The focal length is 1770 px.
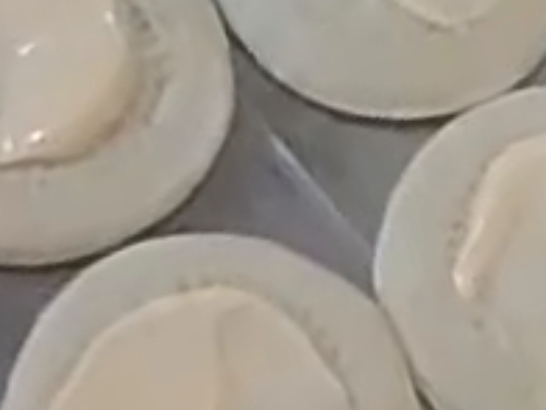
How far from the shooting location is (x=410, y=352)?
661 millimetres

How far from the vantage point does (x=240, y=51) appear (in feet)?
2.298

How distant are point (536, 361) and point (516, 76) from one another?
0.119 meters

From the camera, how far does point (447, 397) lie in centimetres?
65.6

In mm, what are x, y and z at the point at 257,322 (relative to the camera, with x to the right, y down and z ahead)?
(-6, 43, 650)

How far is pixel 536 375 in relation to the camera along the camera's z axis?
64.7cm

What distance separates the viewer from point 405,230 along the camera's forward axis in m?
0.676

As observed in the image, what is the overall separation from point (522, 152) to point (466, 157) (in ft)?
0.074

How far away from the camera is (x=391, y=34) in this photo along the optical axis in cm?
69.3

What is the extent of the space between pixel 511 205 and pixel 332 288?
0.243ft

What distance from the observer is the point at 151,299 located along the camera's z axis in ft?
2.147

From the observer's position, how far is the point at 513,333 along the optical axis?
650 millimetres

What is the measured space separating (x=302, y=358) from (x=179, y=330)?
4.6 centimetres

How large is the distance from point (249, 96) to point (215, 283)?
0.281ft

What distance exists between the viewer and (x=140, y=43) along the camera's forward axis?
0.696 metres

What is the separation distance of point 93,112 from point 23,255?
6.0 cm

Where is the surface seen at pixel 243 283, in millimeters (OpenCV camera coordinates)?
(-11, 29, 658)

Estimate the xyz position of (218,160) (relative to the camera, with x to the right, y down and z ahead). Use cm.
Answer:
(-2.1, -1.7, 68.9)
